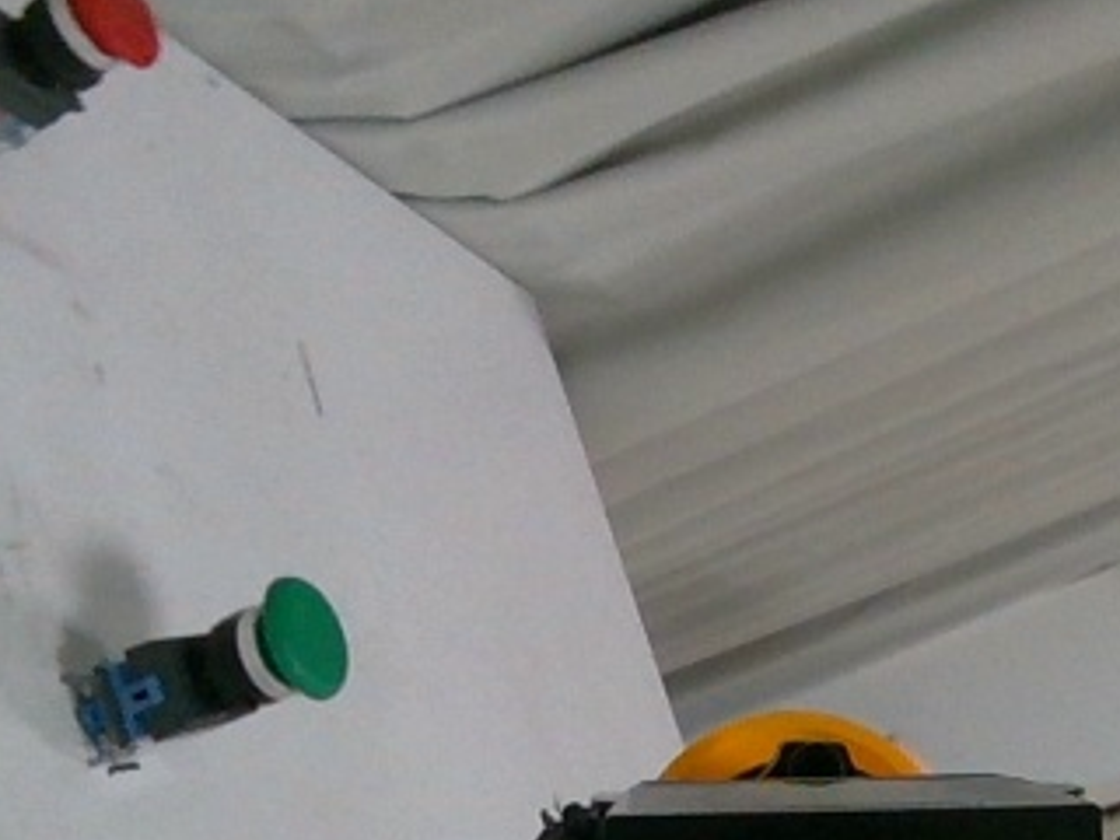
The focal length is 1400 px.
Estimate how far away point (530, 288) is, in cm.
96.6
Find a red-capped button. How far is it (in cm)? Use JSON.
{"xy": [110, 8], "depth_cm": 43.7}
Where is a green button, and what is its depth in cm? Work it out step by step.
Pixel: (302, 638)
Endpoints: (304, 582), (304, 694)
Apparent size = 694 − 582 = 112 px
Real size ≈ 3.4 cm
Depth = focal length × real size ÷ apparent size = 1400 × 3.4 ÷ 112 = 42.5 cm
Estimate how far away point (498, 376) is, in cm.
87.6
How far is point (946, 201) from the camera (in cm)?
99.4
